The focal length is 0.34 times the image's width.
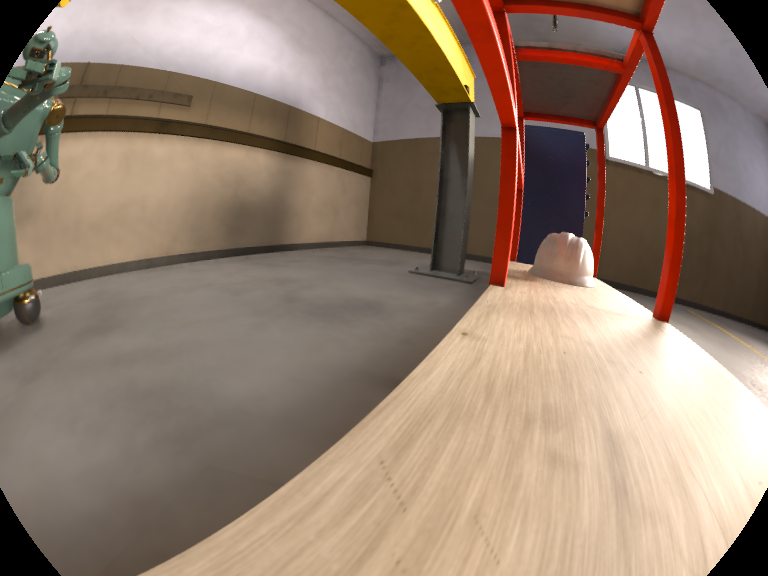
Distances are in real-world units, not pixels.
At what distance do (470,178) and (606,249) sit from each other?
2.13 metres

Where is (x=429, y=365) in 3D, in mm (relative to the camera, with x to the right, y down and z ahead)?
(31, 53, 173)

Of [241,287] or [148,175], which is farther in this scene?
[148,175]

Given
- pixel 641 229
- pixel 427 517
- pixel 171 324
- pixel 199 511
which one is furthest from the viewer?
pixel 641 229

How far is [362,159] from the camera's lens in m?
3.57

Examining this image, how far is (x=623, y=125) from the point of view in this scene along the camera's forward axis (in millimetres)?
1801

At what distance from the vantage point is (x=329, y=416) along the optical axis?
1.418 feet

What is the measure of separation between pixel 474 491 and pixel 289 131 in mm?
3109

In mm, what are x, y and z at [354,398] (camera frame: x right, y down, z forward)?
(-60, 224, 494)

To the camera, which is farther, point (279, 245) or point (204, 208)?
point (279, 245)

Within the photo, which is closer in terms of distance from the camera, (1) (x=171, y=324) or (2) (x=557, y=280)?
(2) (x=557, y=280)

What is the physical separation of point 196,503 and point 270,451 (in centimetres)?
15.2

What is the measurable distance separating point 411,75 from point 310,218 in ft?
9.24

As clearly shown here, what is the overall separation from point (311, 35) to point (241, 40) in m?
1.07

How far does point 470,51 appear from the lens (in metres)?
2.57

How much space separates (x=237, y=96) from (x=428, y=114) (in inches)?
101.33

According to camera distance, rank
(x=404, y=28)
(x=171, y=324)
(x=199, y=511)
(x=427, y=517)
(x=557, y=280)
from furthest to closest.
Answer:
1. (x=404, y=28)
2. (x=171, y=324)
3. (x=557, y=280)
4. (x=199, y=511)
5. (x=427, y=517)

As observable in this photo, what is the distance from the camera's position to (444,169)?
72.51 inches

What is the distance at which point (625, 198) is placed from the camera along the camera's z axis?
2050 millimetres

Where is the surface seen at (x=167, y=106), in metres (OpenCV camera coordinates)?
(-1.746, -1.464, 1.208)

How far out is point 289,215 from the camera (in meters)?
2.67

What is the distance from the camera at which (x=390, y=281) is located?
1.60m

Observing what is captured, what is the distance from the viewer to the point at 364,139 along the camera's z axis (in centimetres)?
349.5
